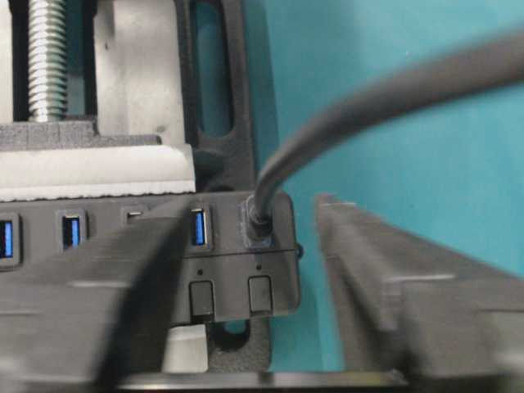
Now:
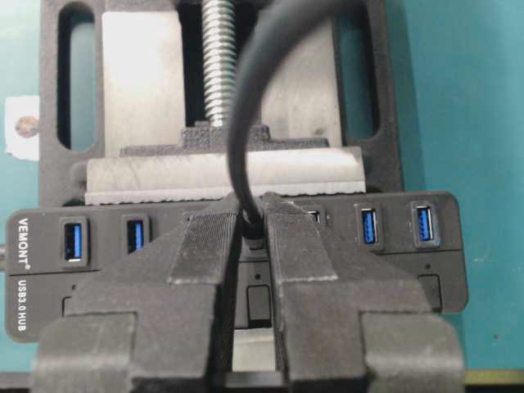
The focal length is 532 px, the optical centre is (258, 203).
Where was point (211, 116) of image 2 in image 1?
[35, 111]
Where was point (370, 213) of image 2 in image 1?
[200, 213]
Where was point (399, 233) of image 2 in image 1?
[229, 234]
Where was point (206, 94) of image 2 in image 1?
[31, 87]
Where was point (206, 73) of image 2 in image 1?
[31, 64]
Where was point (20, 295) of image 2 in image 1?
out of view
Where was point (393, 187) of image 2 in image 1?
[245, 187]
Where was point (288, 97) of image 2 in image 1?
[128, 92]
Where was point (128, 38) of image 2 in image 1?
out of view
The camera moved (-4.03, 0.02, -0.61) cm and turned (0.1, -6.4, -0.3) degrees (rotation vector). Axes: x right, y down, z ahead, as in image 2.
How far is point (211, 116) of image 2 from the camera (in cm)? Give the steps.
In image 1: (35, 111)
Lens distortion: small
Without the rotation = (35, 111) rotated by (-0.1, 6.4, 0.3) degrees = (103, 115)
Shift in x = 103 - 211 = -108 px
Pixels from centre = 103 - 258 = -155 px
Depth = (focal length * move right - pixels from centre * move ahead) / shift = (532 * (-4.03) - (-155) * (-0.61)) / (-108) = (-2143.96 - 94.55) / (-108) = -2238.51 / (-108) = 20.7 cm
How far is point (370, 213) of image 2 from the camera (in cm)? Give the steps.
In image 1: (200, 213)
Lens distortion: small
Without the rotation = (200, 213) rotated by (-0.1, 6.4, 0.3) degrees = (260, 214)
Shift in x = 260 - 370 = -110 px
Pixels from centre = 260 - 258 = 2 px
Depth = (focal length * move right - pixels from centre * move ahead) / shift = (532 * (-4.03) - 2 * (-0.61)) / (-110) = (-2143.96 - (-1.22)) / (-110) = -2142.74 / (-110) = 19.5 cm
